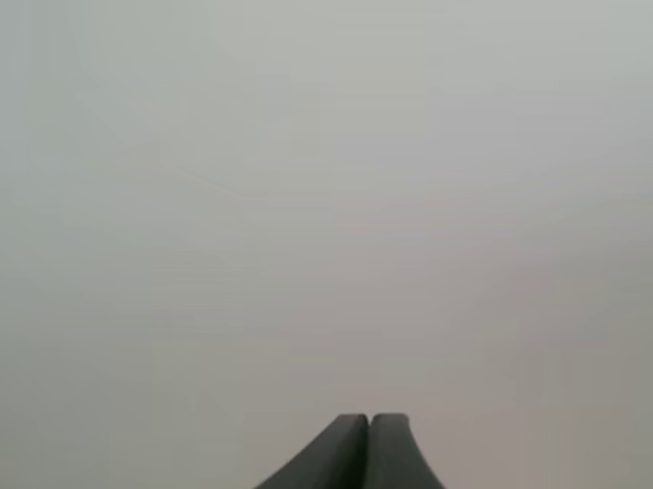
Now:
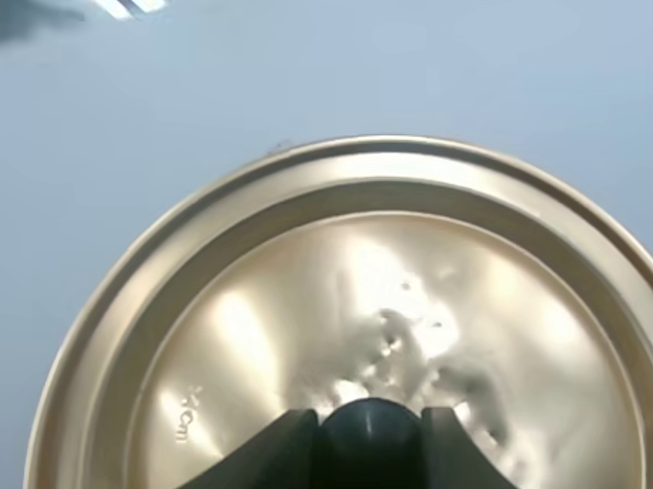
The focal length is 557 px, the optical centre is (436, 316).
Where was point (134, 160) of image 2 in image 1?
out of view
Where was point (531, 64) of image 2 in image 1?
out of view
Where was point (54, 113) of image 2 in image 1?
out of view
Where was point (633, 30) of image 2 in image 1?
out of view
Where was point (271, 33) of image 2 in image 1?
out of view
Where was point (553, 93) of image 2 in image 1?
out of view
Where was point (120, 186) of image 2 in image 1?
out of view
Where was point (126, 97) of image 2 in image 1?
out of view
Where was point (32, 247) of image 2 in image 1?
out of view
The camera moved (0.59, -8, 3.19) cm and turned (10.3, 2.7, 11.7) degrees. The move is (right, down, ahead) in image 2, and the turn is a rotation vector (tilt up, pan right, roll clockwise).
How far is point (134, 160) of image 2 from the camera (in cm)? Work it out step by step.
Match in image 1: out of view, so can't triangulate
Depth by eye ≈ 35.5 cm
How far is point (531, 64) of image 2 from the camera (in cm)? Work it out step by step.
Match in image 1: out of view, so can't triangulate
Depth by eye ≈ 35.9 cm
